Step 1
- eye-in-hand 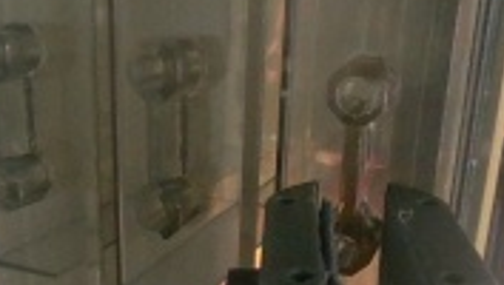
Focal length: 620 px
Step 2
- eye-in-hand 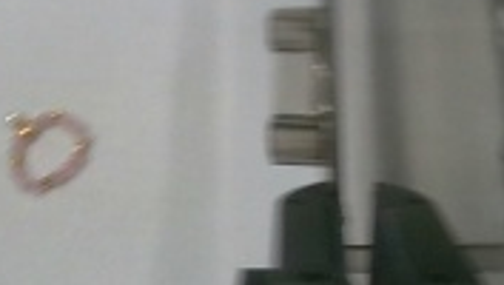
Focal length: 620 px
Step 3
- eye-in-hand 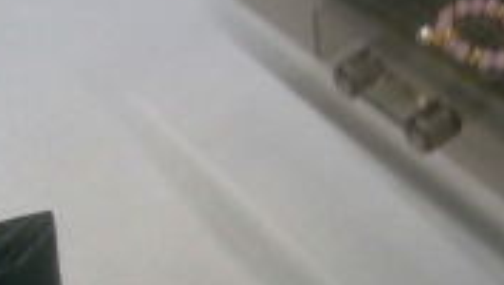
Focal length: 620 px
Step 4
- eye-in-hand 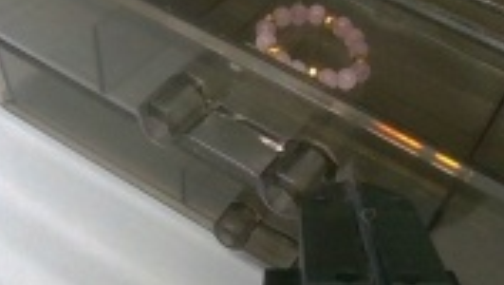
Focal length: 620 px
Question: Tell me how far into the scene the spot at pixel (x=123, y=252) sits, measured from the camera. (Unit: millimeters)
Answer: 192 millimetres

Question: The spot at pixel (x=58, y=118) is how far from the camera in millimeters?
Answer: 209 millimetres

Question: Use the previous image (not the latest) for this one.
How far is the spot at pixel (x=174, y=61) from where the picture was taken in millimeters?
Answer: 298 millimetres

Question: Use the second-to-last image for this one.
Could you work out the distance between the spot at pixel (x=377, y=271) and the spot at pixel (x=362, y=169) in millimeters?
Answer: 47 millimetres

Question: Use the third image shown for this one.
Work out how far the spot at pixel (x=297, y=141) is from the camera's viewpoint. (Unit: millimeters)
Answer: 258 millimetres

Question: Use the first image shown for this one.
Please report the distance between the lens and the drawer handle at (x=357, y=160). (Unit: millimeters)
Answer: 90 millimetres

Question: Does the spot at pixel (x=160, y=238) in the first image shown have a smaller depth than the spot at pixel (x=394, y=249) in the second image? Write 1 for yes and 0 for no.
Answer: 0

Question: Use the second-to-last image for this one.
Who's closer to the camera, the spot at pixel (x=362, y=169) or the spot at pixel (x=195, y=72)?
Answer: the spot at pixel (x=362, y=169)

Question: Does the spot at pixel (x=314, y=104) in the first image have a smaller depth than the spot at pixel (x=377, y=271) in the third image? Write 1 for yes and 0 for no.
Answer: 1

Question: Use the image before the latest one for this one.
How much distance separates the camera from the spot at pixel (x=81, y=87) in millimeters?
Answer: 293 millimetres

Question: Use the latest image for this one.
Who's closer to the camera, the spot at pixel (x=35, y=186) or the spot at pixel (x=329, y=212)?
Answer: the spot at pixel (x=329, y=212)

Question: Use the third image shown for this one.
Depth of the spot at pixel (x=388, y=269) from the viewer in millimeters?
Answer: 214 millimetres

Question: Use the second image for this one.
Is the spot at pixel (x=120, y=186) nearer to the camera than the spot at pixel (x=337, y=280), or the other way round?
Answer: the spot at pixel (x=337, y=280)

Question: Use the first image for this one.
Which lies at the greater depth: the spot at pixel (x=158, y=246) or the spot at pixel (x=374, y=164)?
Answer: the spot at pixel (x=158, y=246)

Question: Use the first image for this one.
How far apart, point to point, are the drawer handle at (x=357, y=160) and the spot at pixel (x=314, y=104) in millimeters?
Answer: 10 millimetres

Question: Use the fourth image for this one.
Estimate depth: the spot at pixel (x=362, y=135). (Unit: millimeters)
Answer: 93 millimetres

